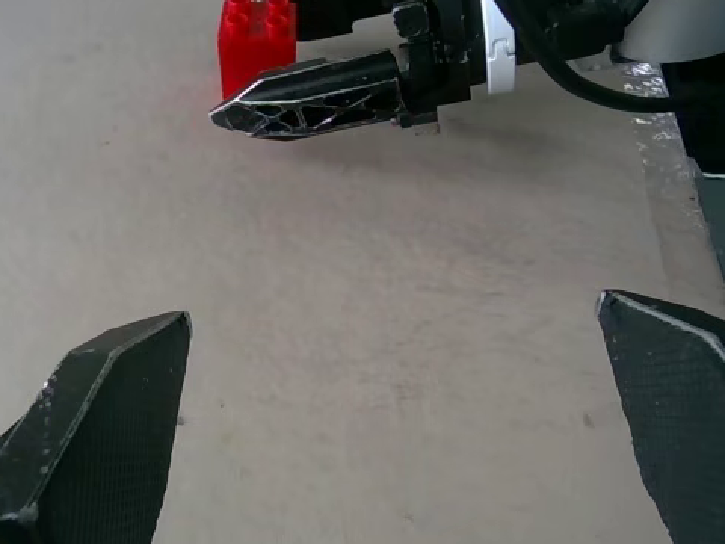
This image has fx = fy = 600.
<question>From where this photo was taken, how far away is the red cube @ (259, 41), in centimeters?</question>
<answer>approximately 24 cm</answer>
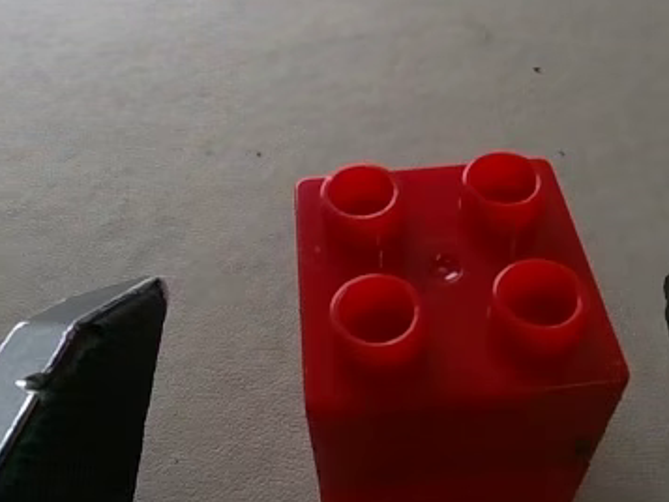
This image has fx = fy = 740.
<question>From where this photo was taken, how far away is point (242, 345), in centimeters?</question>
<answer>approximately 12 cm</answer>
